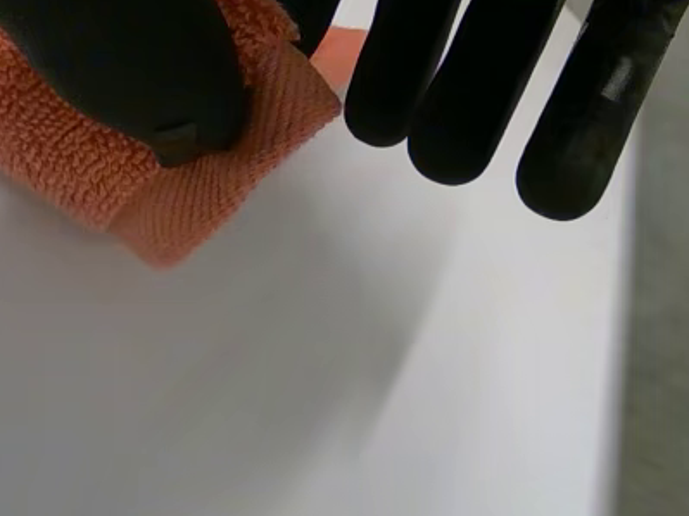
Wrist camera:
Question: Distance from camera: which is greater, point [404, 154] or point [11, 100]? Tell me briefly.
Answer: Probably point [404, 154].

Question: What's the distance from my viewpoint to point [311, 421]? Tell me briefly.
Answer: Point [311, 421] sits about 7.0 inches away.

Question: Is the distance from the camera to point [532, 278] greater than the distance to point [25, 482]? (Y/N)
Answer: Y

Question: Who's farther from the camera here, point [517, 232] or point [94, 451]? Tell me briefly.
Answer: point [517, 232]

